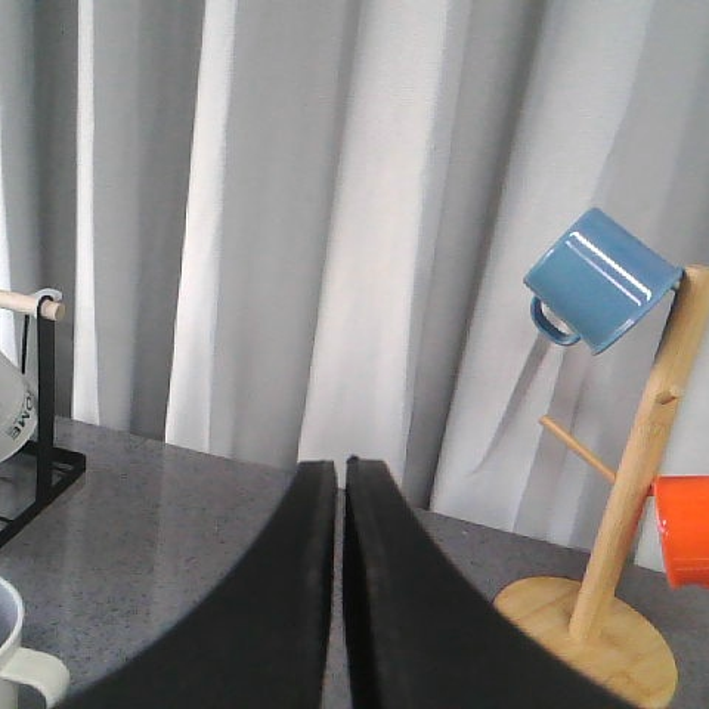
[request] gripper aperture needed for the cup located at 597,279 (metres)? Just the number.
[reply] 0.066
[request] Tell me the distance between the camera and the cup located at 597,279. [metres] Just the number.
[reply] 0.434
